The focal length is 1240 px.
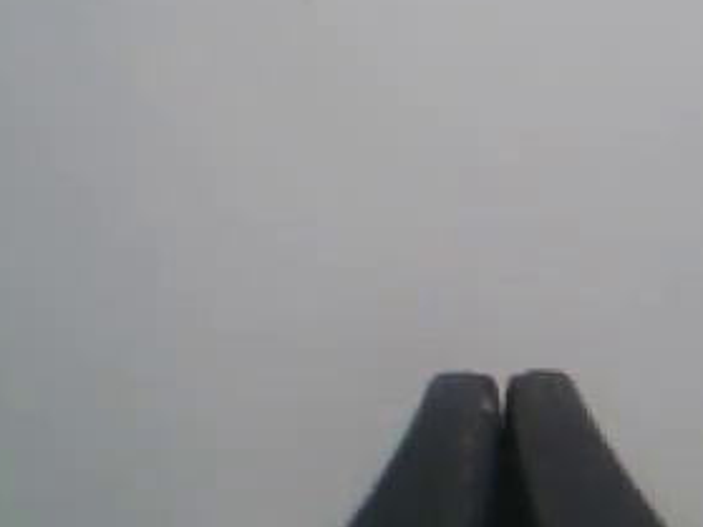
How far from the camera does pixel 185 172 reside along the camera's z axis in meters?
0.482

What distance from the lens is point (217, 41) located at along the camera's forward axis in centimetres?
46.9

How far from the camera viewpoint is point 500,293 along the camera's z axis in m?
0.493

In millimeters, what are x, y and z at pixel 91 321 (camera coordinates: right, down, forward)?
(-98, 21, 499)

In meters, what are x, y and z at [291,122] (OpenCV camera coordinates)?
(-0.023, -0.054, 0.476)

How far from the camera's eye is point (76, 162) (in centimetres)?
48.2

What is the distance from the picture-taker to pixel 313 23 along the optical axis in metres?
0.466

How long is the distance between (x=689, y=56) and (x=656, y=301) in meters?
0.099

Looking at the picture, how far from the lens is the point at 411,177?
48.1 cm

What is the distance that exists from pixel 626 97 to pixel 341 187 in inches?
4.57

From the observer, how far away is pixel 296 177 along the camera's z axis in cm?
48.2

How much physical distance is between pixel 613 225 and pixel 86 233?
20.3 centimetres

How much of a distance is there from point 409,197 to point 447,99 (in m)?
0.041

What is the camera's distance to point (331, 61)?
469 millimetres

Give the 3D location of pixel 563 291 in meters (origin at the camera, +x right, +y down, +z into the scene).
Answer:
(0.084, 0.011, 0.493)

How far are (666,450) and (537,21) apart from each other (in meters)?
0.184

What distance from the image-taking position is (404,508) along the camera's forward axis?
0.301 ft

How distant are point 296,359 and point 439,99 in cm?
11.7
